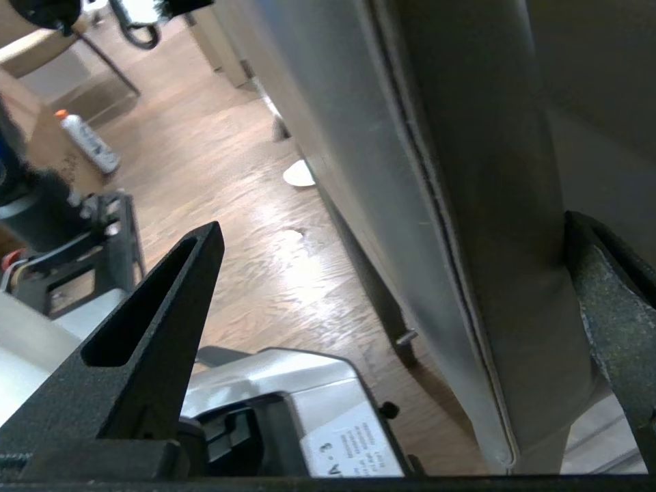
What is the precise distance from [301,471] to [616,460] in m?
0.451

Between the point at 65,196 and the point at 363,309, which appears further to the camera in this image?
the point at 363,309

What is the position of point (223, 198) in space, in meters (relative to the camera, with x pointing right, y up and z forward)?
(-0.323, 0.146, 1.396)

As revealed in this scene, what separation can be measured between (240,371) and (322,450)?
0.142 meters

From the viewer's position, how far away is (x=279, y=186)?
1.311 meters

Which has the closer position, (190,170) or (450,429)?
(450,429)

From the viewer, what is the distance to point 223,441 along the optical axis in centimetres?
51.5

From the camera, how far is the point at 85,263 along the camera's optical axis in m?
0.436

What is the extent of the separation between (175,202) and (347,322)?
844 millimetres

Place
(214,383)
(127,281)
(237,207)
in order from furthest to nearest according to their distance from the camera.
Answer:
(237,207) → (214,383) → (127,281)

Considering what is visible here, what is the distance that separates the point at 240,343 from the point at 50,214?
2.066ft

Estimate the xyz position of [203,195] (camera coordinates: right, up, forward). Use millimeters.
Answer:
(-399, 163, 1452)

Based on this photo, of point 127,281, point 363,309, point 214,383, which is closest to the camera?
point 127,281

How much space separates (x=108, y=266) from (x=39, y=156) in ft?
4.254

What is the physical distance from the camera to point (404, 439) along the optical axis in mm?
728

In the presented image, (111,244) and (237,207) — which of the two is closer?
(111,244)

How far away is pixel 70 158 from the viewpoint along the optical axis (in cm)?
163.9

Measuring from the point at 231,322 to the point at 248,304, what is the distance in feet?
0.186

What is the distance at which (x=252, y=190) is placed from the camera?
1.358 metres

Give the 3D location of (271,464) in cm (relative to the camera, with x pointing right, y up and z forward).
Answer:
(-6.2, -24.4, 49.5)

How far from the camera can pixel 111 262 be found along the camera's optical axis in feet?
1.420

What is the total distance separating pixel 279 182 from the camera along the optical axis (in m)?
1.321

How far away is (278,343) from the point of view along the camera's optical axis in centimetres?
95.0
